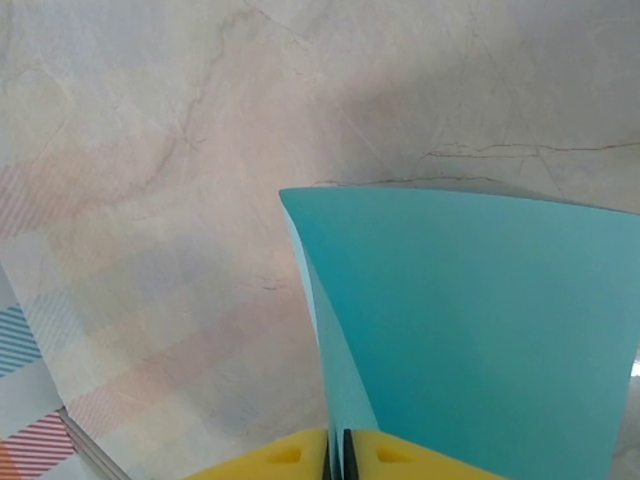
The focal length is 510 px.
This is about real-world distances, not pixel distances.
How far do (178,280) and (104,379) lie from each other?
0.253m

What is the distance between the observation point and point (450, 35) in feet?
0.390

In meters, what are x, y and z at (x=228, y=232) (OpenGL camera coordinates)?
(-0.039, 0.003, -0.220)

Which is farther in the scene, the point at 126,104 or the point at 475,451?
the point at 126,104

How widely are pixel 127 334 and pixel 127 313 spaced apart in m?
0.026

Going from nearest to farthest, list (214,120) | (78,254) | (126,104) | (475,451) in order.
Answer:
1. (475,451)
2. (214,120)
3. (126,104)
4. (78,254)

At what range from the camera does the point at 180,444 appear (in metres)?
0.384

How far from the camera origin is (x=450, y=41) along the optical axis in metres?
0.120

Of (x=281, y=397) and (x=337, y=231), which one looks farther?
(x=281, y=397)

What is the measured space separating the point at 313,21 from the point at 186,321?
19.2cm

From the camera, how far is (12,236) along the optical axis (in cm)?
50.1

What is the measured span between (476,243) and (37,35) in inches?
10.57

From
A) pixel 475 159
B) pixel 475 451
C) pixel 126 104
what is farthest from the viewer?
pixel 126 104

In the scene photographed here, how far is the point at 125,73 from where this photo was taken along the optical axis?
0.230 meters

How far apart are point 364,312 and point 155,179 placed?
137 mm

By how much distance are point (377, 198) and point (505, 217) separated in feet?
0.124

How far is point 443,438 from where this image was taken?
0.164 metres

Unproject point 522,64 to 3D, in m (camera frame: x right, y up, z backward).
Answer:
(0.044, 0.038, -0.110)

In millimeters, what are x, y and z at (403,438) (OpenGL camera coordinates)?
(30, -71, -176)

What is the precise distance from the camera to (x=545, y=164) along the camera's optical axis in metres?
0.114

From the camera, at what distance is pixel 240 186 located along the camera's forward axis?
20.1 cm

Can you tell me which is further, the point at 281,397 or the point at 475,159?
the point at 281,397

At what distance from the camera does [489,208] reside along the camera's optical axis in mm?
127
